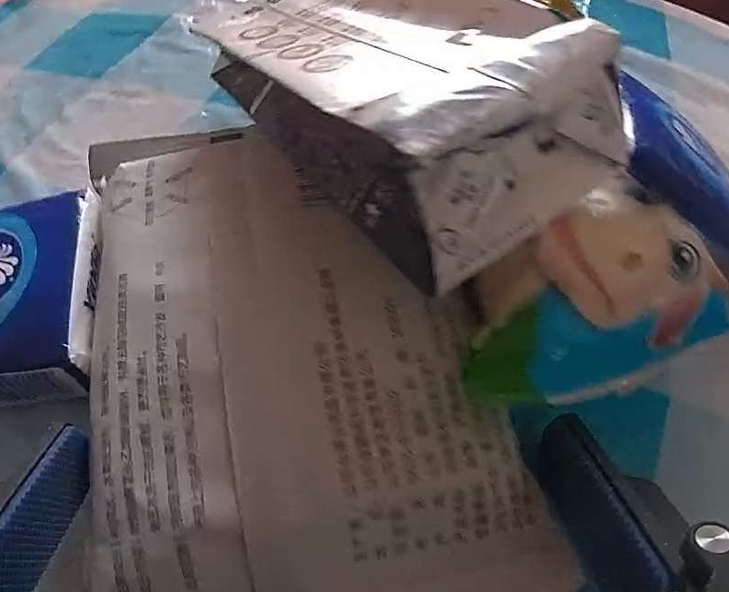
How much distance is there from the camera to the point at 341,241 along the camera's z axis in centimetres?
12.1

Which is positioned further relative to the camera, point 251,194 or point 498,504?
point 251,194

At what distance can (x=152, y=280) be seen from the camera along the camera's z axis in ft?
0.381

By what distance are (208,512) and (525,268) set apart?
2.90 inches

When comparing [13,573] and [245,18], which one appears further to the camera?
[245,18]

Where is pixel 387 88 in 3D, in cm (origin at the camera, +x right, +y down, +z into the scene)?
(0.4, -3.7, 9.6)

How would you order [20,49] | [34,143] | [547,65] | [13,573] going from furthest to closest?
[20,49] > [34,143] > [547,65] > [13,573]

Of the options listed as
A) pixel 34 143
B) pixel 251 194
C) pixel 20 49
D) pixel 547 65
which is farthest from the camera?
pixel 20 49

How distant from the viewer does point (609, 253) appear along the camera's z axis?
103 mm

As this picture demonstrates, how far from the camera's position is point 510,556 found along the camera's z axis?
9.5 centimetres

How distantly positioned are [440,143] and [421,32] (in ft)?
0.138

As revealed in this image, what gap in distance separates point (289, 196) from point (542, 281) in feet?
0.201

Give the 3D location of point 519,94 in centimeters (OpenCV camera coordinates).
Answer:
(2.7, -3.4, 9.0)

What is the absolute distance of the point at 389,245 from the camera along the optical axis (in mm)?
105

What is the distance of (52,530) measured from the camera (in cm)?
8.8

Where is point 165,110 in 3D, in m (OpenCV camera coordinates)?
(-0.072, -0.067, 0.186)

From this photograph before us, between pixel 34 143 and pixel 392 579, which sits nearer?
pixel 392 579

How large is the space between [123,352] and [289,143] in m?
0.059

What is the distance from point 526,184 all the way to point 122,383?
0.087m

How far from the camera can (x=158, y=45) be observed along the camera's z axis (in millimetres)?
213

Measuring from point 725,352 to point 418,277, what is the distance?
0.098 meters

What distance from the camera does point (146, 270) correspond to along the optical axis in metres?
0.118

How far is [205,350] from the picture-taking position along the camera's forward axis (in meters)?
0.108
